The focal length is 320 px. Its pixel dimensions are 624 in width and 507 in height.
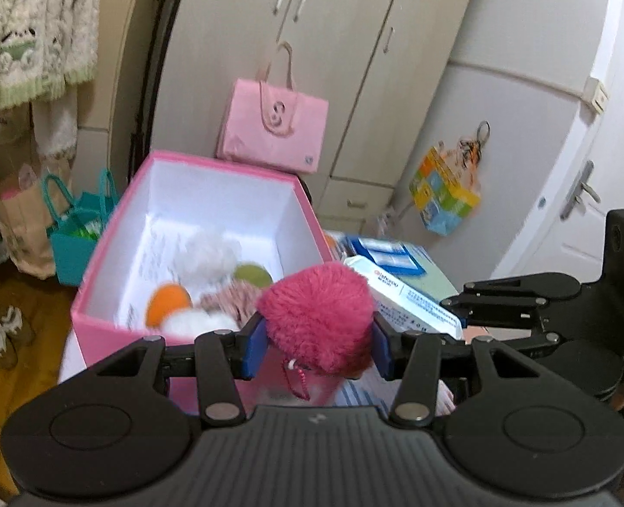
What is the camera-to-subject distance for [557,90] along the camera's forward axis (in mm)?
667

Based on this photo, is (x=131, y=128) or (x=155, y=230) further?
(x=131, y=128)

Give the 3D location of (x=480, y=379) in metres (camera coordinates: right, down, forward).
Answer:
(0.044, 0.034, 0.072)

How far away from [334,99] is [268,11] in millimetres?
405

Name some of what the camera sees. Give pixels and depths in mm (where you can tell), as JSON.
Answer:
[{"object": "thin pink cord", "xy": [303, 395]}, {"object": "white plush", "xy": [208, 255], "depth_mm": 354}, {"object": "magenta plush pompom", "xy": [318, 315], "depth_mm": 136}, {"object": "wardrobe", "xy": [346, 40], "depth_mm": 942}, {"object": "pink tote bag", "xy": [275, 125], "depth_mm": 952}, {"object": "pink box", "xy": [108, 278], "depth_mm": 238}]

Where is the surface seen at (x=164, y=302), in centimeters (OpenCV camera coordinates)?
(-14.1, 4.7, 28.5)

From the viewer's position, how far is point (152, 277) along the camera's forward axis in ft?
1.133

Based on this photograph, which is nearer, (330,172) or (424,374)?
(424,374)

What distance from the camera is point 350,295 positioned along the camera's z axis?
14.0 cm

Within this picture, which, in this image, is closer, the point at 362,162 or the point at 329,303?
the point at 329,303

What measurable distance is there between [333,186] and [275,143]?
408 mm

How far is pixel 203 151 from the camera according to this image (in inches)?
40.75

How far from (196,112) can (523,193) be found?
106.9cm

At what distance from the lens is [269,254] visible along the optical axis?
1.523 feet

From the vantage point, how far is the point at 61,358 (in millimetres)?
785

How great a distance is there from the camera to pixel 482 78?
0.974 metres

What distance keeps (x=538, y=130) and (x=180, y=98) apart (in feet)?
3.722

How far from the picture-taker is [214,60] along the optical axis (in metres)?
0.856
